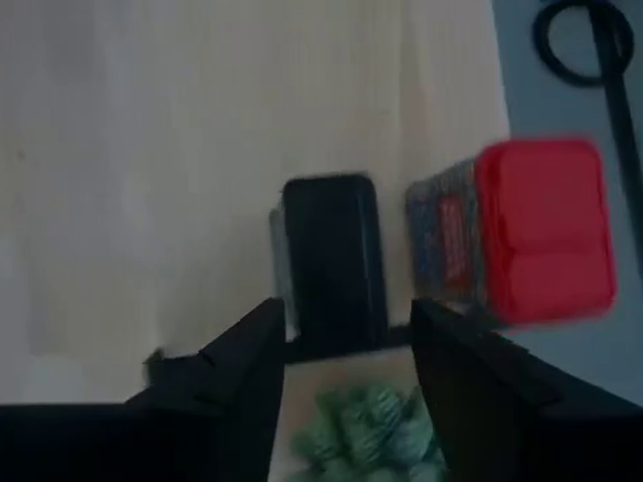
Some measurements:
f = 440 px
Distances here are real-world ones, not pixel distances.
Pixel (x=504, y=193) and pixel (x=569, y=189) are 2.4 cm apart.
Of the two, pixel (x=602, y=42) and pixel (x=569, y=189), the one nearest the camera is pixel (x=569, y=189).
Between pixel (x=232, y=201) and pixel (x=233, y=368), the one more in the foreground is pixel (x=233, y=368).
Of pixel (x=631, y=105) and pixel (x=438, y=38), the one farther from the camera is pixel (x=631, y=105).
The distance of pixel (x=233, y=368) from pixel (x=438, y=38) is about 39.2 cm.
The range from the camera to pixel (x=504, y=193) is 14.6 cm.
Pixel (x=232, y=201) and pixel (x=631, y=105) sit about 136.6 cm from each other.
